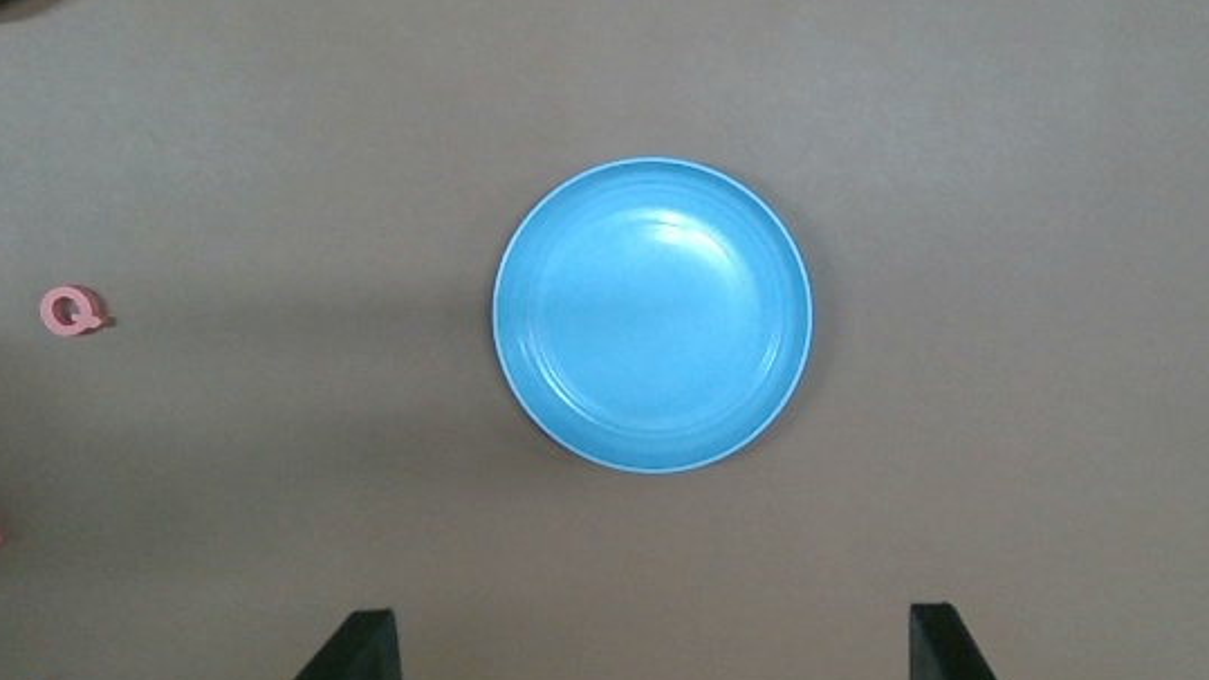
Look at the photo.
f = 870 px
> Width across the blue plate, please.
Something like 19.9cm.
